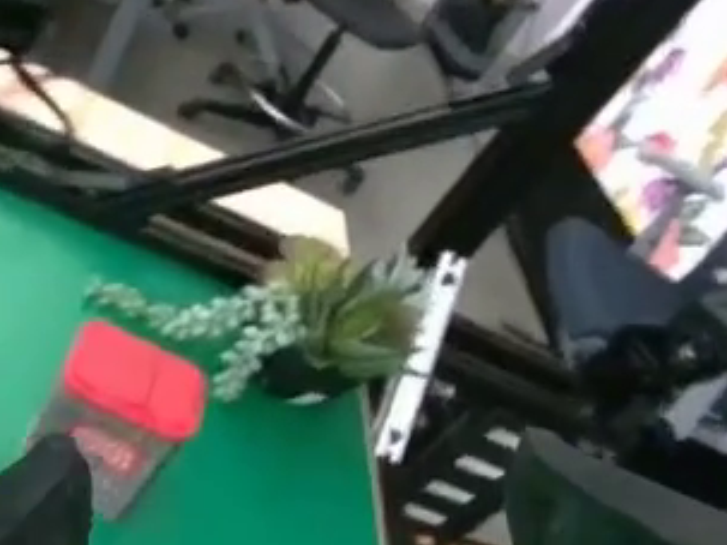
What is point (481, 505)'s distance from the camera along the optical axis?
74.9 centimetres

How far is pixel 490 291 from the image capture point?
2.823 meters

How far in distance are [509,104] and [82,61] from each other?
6.444 feet

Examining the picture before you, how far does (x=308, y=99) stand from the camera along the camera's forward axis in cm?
294.6

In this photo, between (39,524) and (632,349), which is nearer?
(39,524)

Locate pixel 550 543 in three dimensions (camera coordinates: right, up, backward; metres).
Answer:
(0.022, -0.033, -0.095)

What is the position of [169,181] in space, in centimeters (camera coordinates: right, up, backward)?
(-13.3, 6.2, -52.2)

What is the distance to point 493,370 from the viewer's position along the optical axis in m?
0.679

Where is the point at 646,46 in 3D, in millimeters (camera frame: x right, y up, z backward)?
(160, 130, -499)

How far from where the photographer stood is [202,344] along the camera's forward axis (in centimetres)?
49.8

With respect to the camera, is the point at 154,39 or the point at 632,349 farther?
the point at 154,39

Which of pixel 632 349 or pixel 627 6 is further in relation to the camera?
pixel 632 349

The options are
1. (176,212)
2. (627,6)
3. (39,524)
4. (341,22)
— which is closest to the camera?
(39,524)

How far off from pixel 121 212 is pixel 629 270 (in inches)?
69.03

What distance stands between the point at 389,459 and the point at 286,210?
260 mm

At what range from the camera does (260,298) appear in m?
0.483

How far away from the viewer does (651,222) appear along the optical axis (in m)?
2.571

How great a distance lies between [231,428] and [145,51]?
2434mm

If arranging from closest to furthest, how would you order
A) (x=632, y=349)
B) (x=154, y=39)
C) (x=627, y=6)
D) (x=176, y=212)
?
(x=627, y=6) → (x=176, y=212) → (x=632, y=349) → (x=154, y=39)

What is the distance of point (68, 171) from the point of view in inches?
21.05

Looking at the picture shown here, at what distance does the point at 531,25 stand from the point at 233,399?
15.360 ft

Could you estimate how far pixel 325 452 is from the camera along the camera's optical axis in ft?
1.659

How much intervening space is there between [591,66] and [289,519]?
324 mm
